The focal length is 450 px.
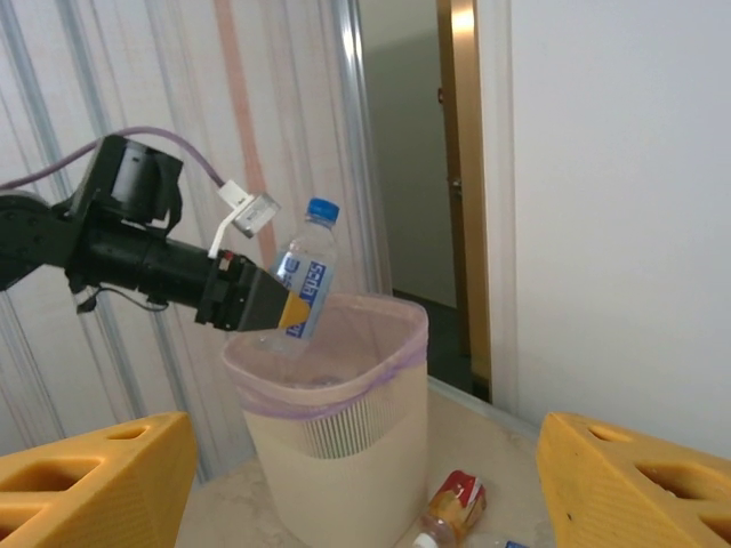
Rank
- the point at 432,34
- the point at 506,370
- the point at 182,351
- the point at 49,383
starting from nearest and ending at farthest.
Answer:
1. the point at 49,383
2. the point at 182,351
3. the point at 506,370
4. the point at 432,34

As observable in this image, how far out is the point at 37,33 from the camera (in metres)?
0.595

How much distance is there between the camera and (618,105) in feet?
2.024

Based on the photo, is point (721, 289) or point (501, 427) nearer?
point (721, 289)

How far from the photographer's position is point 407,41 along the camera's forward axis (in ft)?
8.440

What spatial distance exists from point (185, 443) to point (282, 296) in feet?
1.046

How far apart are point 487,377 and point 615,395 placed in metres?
0.276

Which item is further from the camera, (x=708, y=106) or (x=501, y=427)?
(x=501, y=427)

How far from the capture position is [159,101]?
70.3 centimetres

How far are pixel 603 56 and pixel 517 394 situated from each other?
63.7 centimetres

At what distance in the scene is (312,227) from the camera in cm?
42.7

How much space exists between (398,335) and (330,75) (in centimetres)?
53.2

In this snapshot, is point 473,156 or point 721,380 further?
point 473,156

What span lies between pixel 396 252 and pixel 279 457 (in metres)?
2.736

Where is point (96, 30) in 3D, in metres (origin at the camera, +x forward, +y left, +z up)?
(0.634, 0.379, 0.343)

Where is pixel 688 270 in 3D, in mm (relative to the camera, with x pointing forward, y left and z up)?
(609, -444, 2)

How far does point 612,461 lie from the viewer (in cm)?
6.9

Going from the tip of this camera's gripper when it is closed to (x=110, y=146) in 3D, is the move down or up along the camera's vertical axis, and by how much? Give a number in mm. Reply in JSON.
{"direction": "up", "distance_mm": 133}

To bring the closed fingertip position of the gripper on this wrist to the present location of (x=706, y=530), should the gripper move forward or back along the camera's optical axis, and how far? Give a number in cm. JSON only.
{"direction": "back", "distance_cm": 4.0}

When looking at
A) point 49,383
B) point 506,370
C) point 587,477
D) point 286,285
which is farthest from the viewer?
point 506,370

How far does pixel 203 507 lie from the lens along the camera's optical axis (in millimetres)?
744

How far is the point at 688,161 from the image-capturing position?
0.572 m

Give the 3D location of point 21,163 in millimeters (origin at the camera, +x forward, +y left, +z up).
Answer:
(610, 467, 147)

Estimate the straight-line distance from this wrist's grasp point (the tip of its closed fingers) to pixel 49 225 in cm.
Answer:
34.9

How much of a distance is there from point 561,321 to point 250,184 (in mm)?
611

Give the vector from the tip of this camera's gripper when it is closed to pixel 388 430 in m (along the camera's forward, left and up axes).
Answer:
(0.463, -0.032, -0.164)

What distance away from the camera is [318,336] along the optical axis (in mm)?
756
